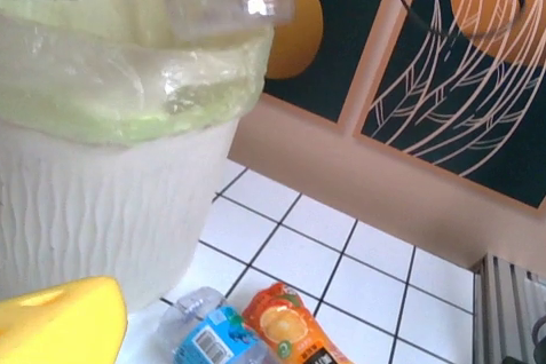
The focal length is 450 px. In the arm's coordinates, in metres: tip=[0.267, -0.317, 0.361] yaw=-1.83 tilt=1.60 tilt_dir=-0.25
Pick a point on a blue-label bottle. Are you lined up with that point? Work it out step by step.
Blue-label bottle: pixel (222, 356)
Spot straight below the gripper: below the picture
Error right in the picture ≈ -0.018 m
Error up in the picture ≈ 0.197 m
Picture right, in the arm's axes = (cos(yaw), sin(yaw)) = (cos(-1.83), sin(-1.83)) = (-0.256, -0.967)
Picture up, in the arm's axes = (-sin(yaw), cos(yaw)) = (0.967, -0.256)
Move = error right * picture right + error up * picture up = -0.018 * (-0.256, -0.967) + 0.197 * (0.967, -0.256) = (0.195, -0.033) m
Goal = tip + move = (0.267, -0.317) + (0.195, -0.033) = (0.462, -0.350) m
Length of the move = sqrt(0.195^2 + (-0.033)^2) = 0.198 m
Lined up (within 0.02 m)? 0.198 >= 0.02, so no
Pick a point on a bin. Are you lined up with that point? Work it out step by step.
Bin: pixel (80, 168)
Spot straight below the gripper: below the picture
Error right in the picture ≈ -0.158 m
Error up in the picture ≈ 0.220 m
Picture right, in the arm's axes = (cos(yaw), sin(yaw)) = (cos(-1.83), sin(-1.83)) = (-0.256, -0.967)
Picture up, in the arm's axes = (-sin(yaw), cos(yaw)) = (0.967, -0.256)
Move = error right * picture right + error up * picture up = -0.158 * (-0.256, -0.967) + 0.220 * (0.967, -0.256) = (0.253, 0.096) m
Goal = tip + move = (0.267, -0.317) + (0.253, 0.096) = (0.520, -0.221) m
Length of the move = sqrt(0.253^2 + 0.096^2) = 0.271 m
Lined up (within 0.02 m)? 0.271 >= 0.02, so no
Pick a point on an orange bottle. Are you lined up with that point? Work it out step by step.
Orange bottle: pixel (302, 340)
Spot straight below the gripper: below the picture
Error right in the picture ≈ 0.051 m
Error up in the picture ≈ 0.239 m
Picture right, in the arm's axes = (cos(yaw), sin(yaw)) = (cos(-1.83), sin(-1.83)) = (-0.256, -0.967)
Picture up, in the arm's axes = (-sin(yaw), cos(yaw)) = (0.967, -0.256)
Move = error right * picture right + error up * picture up = 0.051 * (-0.256, -0.967) + 0.239 * (0.967, -0.256) = (0.218, -0.111) m
Goal = tip + move = (0.267, -0.317) + (0.218, -0.111) = (0.485, -0.428) m
Length of the move = sqrt(0.218^2 + (-0.111)^2) = 0.245 m
Lined up (within 0.02 m)? 0.245 >= 0.02, so no
